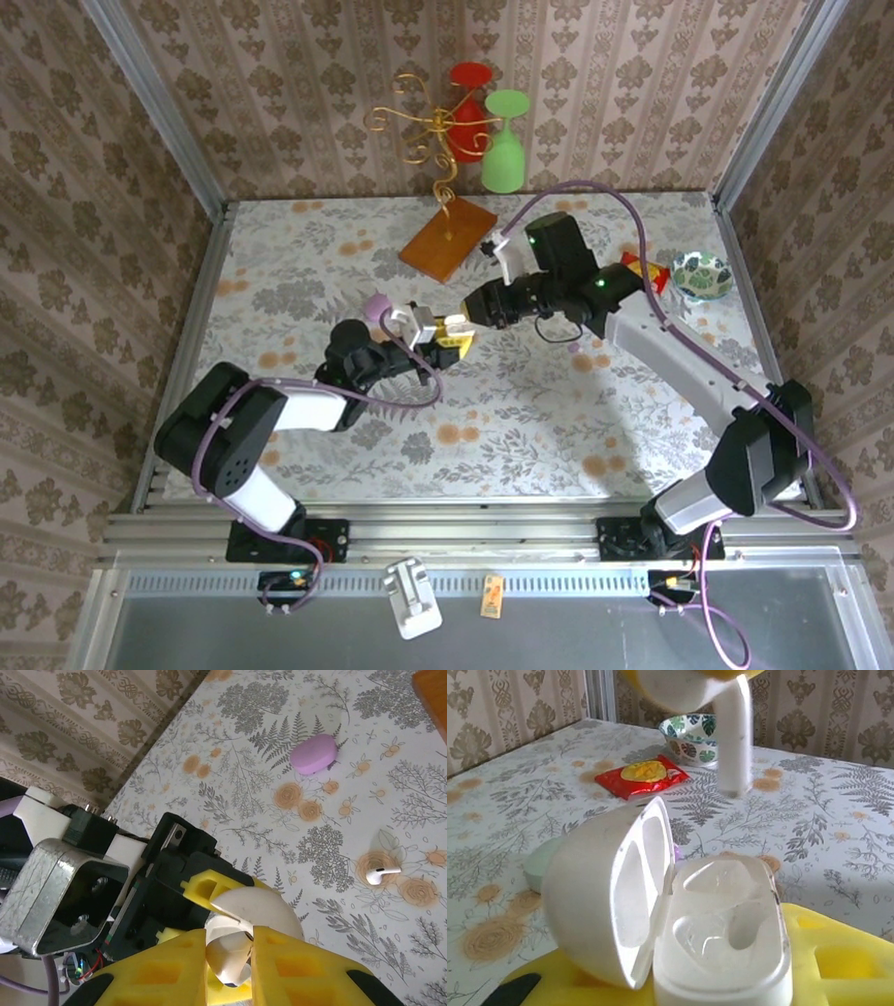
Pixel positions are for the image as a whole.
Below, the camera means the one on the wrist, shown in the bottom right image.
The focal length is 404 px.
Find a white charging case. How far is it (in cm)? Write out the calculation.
Location: (716, 944)
Endpoints: (559, 848), (792, 992)
Span in the image = √((792 − 559)² + (992 − 848)²) = 274 px
True span ≈ 3.9 cm
Distance from the camera = focal length × true span ÷ span in the image = 404 × 3.9 ÷ 274 = 5.8 cm
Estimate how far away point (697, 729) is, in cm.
65.1
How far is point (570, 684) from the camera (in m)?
0.75
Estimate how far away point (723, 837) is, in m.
0.44
